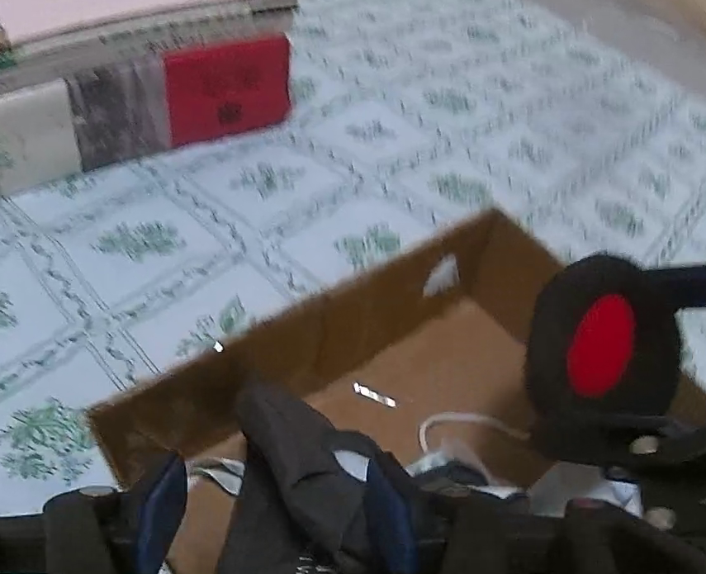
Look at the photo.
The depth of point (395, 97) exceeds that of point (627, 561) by 41.6 cm.
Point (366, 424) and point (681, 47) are 87.0 cm apart.
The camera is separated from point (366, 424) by 27.5 cm.
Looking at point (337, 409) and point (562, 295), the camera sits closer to point (562, 295).
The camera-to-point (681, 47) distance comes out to 82.0 cm.
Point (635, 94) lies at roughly 62.8 cm from the camera.
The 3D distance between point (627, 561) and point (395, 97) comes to 46.1 cm.
